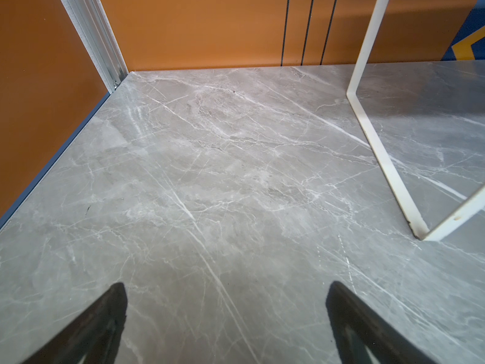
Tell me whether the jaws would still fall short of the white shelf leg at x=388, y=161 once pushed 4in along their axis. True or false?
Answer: true
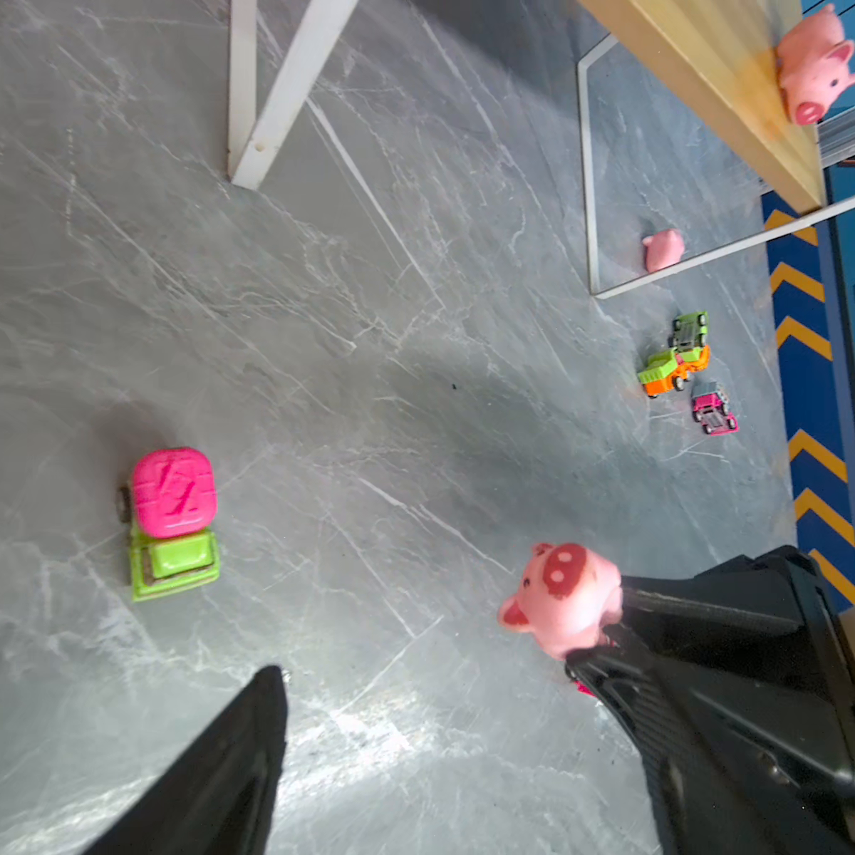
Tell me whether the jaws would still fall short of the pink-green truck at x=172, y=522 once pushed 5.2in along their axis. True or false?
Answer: false
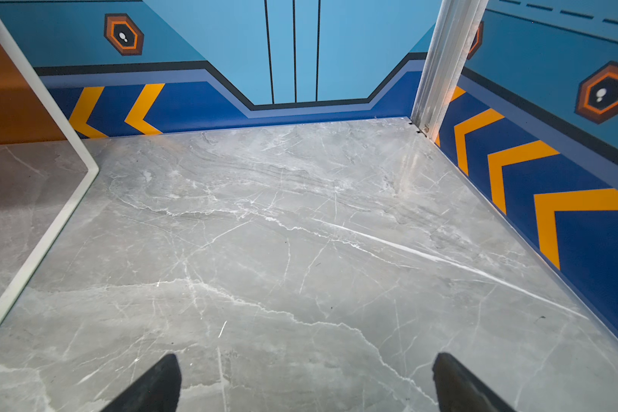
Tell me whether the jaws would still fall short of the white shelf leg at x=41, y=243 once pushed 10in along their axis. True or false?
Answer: false
